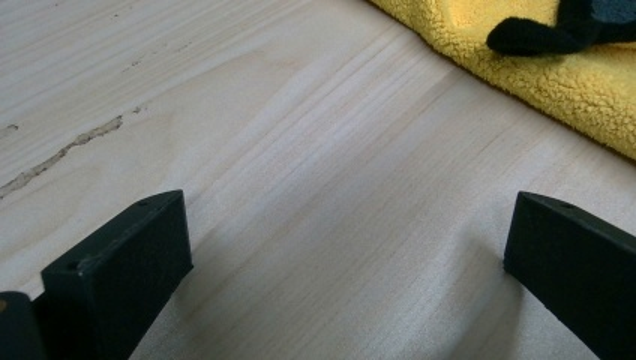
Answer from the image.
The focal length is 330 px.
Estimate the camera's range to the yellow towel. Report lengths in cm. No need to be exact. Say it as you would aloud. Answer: Eleven centimetres.
